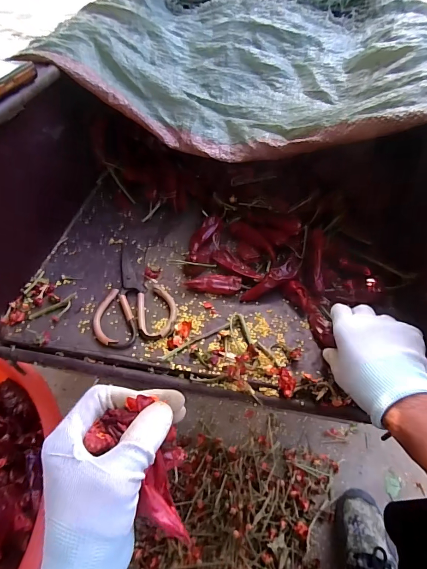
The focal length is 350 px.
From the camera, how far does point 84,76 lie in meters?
0.509

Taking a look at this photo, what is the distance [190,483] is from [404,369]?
0.550 m

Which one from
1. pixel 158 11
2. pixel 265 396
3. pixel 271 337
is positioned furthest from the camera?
pixel 158 11

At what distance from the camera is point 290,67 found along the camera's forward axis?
58.2 centimetres

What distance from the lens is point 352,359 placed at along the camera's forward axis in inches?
13.47

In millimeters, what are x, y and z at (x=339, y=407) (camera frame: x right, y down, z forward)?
(143, 140, 395)

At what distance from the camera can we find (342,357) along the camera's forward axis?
35.4 cm

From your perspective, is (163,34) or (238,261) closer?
(238,261)

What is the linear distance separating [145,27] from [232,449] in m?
0.838

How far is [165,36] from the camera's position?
2.078 ft

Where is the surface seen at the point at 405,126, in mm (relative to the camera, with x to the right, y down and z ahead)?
(213, -176, 388)

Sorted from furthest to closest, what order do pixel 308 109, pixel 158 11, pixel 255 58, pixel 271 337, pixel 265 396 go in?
1. pixel 158 11
2. pixel 255 58
3. pixel 308 109
4. pixel 271 337
5. pixel 265 396

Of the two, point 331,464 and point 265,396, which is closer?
point 265,396

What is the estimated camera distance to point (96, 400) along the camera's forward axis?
0.253 m

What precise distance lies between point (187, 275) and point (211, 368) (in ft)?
0.525

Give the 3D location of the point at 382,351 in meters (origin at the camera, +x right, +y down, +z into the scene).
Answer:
(0.162, 0.064, 0.333)

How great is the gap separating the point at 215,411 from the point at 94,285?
0.448m

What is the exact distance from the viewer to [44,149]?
0.528 m

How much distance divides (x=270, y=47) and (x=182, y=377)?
576mm

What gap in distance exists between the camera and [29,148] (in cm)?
49.9

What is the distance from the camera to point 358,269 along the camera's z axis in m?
0.492

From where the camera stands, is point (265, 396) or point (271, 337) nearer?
point (265, 396)

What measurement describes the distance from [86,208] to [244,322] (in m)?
0.376
